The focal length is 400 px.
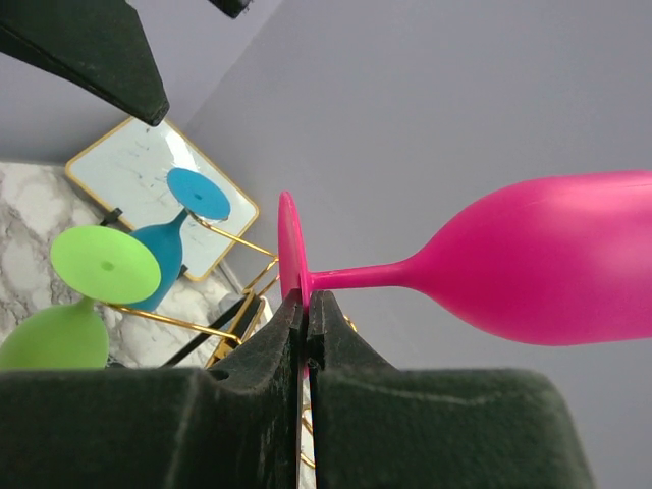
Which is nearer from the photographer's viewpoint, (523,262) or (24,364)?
(523,262)

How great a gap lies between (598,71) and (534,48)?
9.7 centimetres

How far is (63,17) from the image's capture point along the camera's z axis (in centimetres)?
13.1

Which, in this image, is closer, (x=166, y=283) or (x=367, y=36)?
(x=166, y=283)

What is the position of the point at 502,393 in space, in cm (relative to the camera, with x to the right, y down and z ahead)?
(1.4, 1.2, 3.3)

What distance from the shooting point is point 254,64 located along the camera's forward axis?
80.9cm

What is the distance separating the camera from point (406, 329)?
29.15 inches

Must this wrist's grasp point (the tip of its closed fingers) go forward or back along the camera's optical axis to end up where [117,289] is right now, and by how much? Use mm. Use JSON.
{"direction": "forward", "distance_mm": 128}

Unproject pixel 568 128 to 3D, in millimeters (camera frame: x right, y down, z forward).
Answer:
(365, -178, 601)

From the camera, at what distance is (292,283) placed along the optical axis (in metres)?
0.156

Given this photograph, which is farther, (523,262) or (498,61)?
(498,61)

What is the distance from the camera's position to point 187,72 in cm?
76.1

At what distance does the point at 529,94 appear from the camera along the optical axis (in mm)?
618

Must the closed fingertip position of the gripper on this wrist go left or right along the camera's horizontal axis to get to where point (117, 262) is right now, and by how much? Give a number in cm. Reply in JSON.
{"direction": "left", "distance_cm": 15.0}

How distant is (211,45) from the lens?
2.429 ft

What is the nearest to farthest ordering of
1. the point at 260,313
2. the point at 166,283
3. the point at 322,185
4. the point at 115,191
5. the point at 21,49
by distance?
1. the point at 21,49
2. the point at 260,313
3. the point at 166,283
4. the point at 115,191
5. the point at 322,185

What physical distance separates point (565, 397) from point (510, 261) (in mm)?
634

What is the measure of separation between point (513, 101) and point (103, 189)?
69.2 centimetres

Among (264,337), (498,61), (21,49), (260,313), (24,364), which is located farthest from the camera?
(498,61)

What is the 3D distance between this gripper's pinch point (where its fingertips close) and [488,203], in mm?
84

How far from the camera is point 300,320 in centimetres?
11.1

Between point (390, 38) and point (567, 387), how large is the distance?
65.7 centimetres

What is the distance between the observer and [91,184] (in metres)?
0.671

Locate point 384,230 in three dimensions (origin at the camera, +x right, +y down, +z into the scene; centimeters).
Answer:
(10.4, -2.9, 74.0)

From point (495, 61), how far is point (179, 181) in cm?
52.6

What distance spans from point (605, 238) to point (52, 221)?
70.5 cm

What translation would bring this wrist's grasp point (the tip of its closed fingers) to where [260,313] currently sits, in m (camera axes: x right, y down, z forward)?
(-0.058, 0.046, 0.236)
